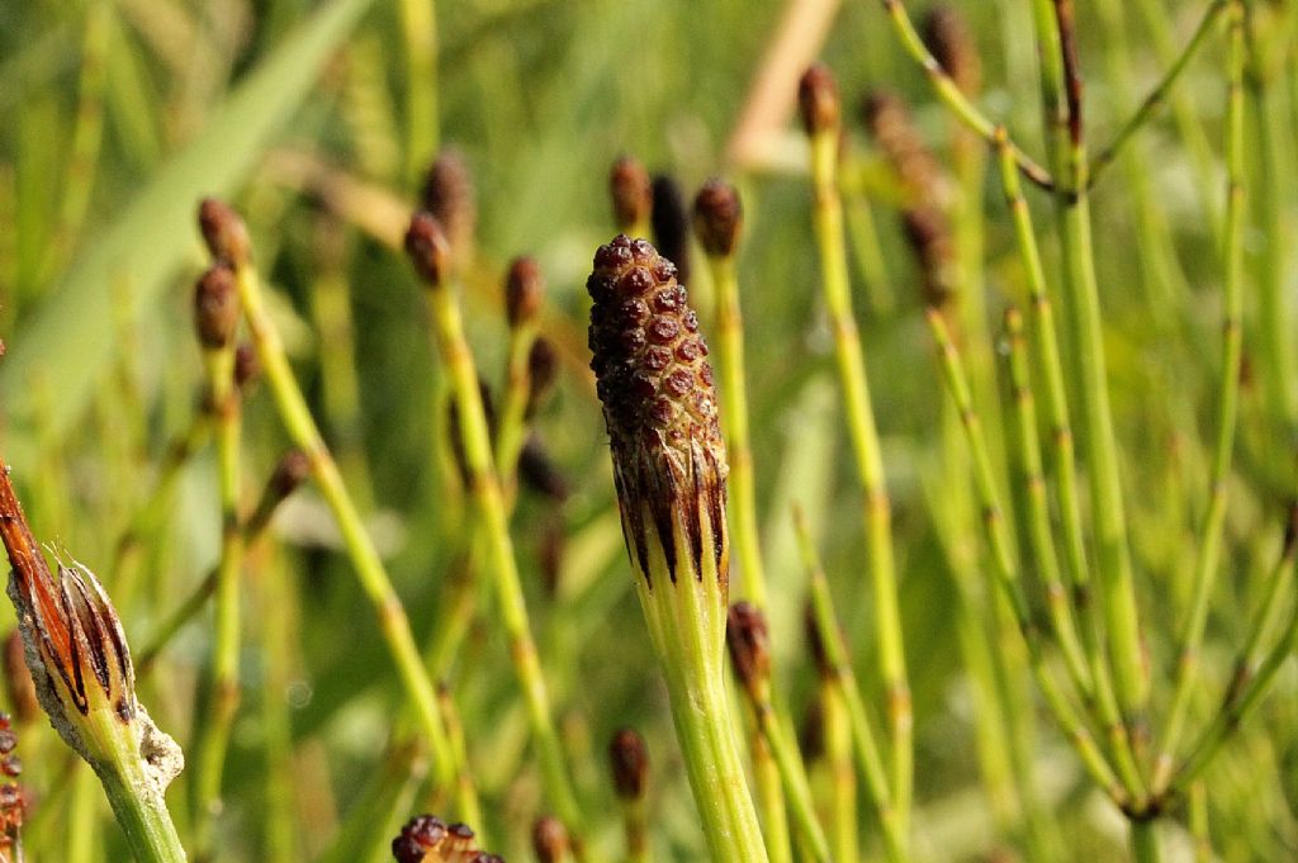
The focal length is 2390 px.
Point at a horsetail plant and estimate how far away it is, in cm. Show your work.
Position in the image: (861, 423)
Edges: (814, 70), (908, 828)
Span in the image = sqrt((908 - 814)^2 + (828 - 70)^2) = 764 px
Actual span: about 4.8 cm
Depth = focal length * actual span / span in the image = 2390 * 4.8 / 764 = 15.0 cm
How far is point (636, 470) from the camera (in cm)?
10.8
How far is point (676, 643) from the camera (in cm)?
10.9
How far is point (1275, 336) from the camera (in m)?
0.18
